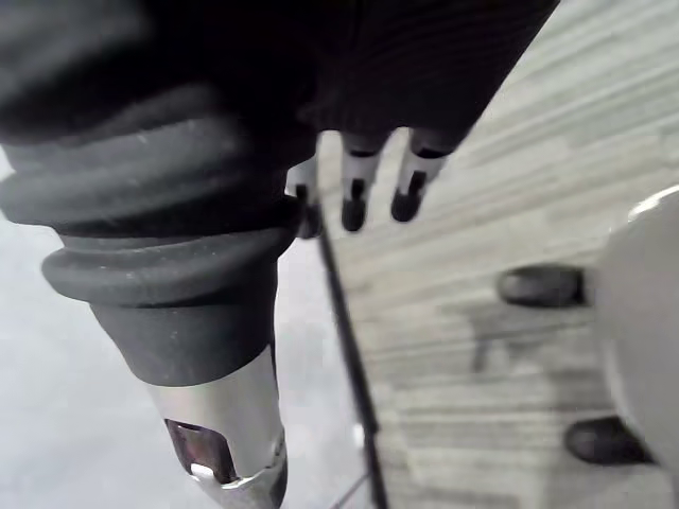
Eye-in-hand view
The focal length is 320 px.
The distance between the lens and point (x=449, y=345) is 60 cm.
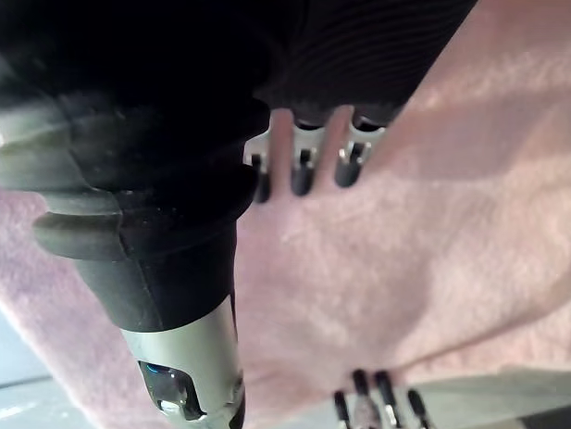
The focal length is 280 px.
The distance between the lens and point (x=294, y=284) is 20 cm.
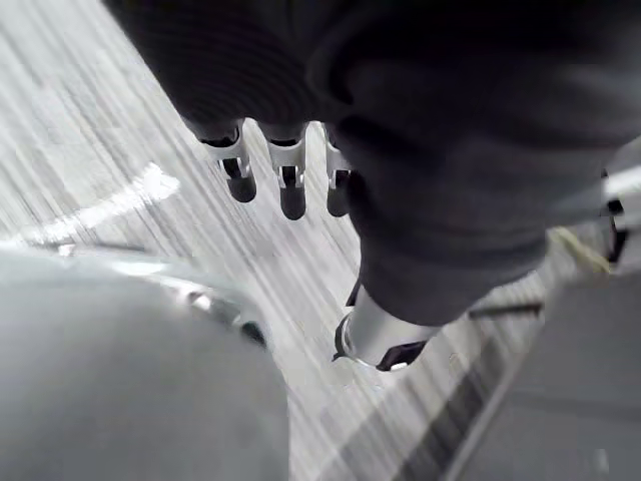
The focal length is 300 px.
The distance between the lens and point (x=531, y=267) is 8 cm.
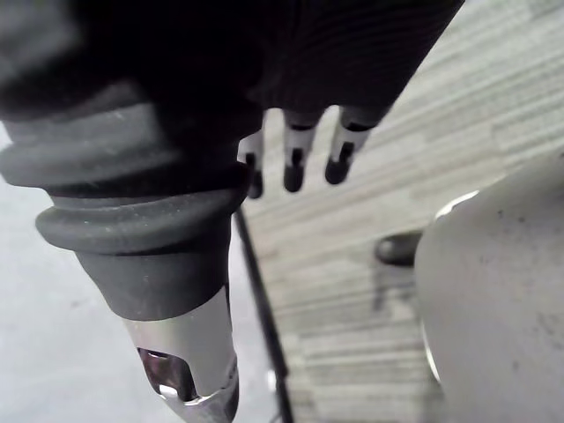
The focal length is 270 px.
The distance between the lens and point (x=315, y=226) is 65 cm.
